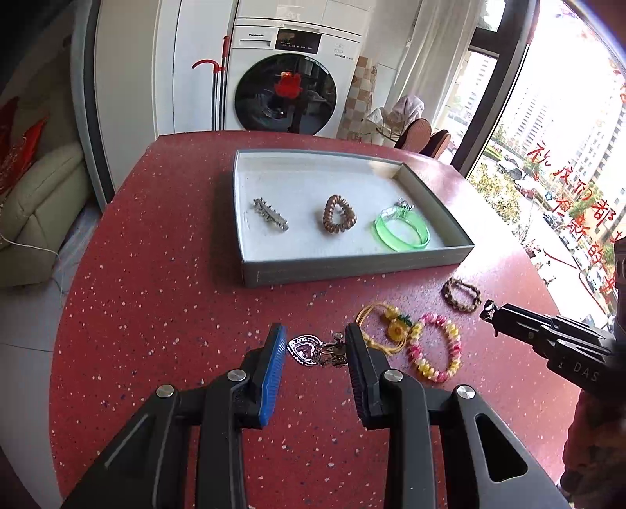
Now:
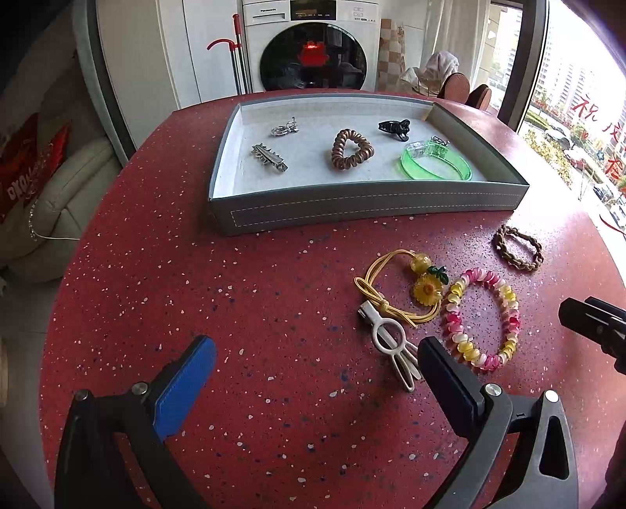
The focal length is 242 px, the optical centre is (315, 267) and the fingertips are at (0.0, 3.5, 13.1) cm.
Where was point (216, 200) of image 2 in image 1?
[248, 262]
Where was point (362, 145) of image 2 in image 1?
[348, 213]
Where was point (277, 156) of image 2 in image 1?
[278, 214]
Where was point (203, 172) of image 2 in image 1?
[208, 219]
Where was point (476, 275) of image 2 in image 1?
[429, 318]
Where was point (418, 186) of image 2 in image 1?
[392, 256]
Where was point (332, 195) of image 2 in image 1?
[331, 264]
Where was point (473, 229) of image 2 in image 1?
[427, 282]
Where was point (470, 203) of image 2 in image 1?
[426, 263]
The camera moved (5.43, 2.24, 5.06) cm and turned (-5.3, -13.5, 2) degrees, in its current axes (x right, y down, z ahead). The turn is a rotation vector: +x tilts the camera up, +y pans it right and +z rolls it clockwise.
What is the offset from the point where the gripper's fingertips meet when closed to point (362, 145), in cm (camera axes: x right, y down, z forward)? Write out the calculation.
In image 1: (348, 213)
Lens distortion: too large to triangulate
Depth by eye ≈ 21.7 cm
Right of the camera ≈ 4.7 cm
Down from the camera ≈ -12.2 cm
From the fingertips = (right, down, depth) − fingertips = (4.7, -12.2, 21.7) − (0.0, 3.5, 13.1) = (4.7, -15.7, 8.6) cm
Would the fingertips close on that exact spot? no
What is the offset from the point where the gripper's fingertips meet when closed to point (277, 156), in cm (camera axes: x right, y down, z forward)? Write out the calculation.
In image 1: (278, 214)
Lens distortion: small
Corrected for the turn = (278, 214) rotated by (5.3, 13.5, -2) degrees = (333, 191)
Disparity in x = 333 − 277 = 56 px
Pixels from centre = 333 − 315 = 18 px
Depth = (focal length × move right − pixels from centre × move ahead) ÷ disparity = (242 × 5.43 − 18 × 5.06) ÷ 56 = (1314.06 − 91.08) ÷ 56 = 1222.98 ÷ 56 = 21.8 cm
Right of the camera ≈ -3.8 cm
Down from the camera ≈ -11.0 cm
From the fingertips = (right, down, depth) − fingertips = (-3.8, -11.0, 21.8) − (0.0, 3.5, 13.1) = (-3.8, -14.5, 8.7) cm
Would the fingertips close on that exact spot? no
